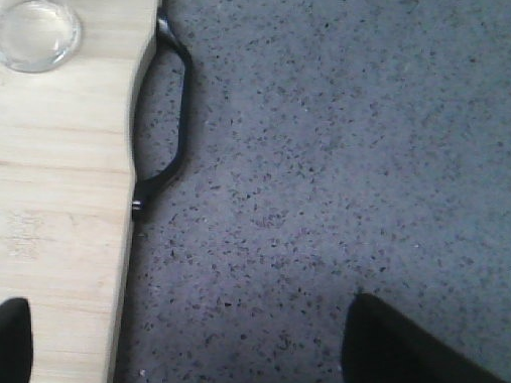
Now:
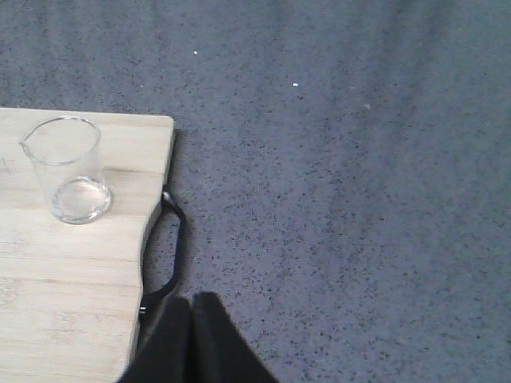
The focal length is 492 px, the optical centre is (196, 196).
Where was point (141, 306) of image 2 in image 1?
[134, 200]
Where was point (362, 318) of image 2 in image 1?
[438, 210]
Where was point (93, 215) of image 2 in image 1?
[55, 58]
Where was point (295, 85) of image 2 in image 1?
out of view
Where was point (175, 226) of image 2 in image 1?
[178, 72]
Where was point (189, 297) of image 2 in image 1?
[201, 181]
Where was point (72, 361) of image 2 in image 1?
[40, 283]
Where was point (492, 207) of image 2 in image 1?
out of view
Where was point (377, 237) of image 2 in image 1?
[464, 88]
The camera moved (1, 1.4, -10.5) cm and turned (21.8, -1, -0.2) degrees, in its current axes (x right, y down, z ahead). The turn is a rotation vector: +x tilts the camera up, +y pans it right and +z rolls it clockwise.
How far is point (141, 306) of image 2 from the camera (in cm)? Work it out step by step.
Match in image 1: (134, 200)
Lens distortion: small
With the camera's turn undone = (134, 200) rotated by (-21.8, 1, 0.2) degrees = (138, 397)
Parallax in y = 397 − 306 = 91 px
Pixels from centre = 397 − 196 = 201 px
Depth = (focal length × move down − pixels from centre × move ahead) ÷ parallax = (492 × 1.4 − 201 × (-10.5)) ÷ 91 = (688.8 − (-2110.5)) ÷ 91 = 2799.3 ÷ 91 = 30.8 cm
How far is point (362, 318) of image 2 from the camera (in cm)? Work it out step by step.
Match in image 1: (438, 210)
Lens distortion: small
With the camera's turn undone = (438, 210) rotated by (-21.8, 1, 0.2) degrees = (471, 411)
Parallax in x = 471 − 362 = 109 px
Pixels from centre = 471 − 196 = 275 px
Depth = (focal length × move right − pixels from centre × move ahead) ÷ parallax = (492 × 1 − 275 × (-10.5)) ÷ 109 = (492 − (-2887.5)) ÷ 109 = 3379.5 ÷ 109 = 31.0 cm
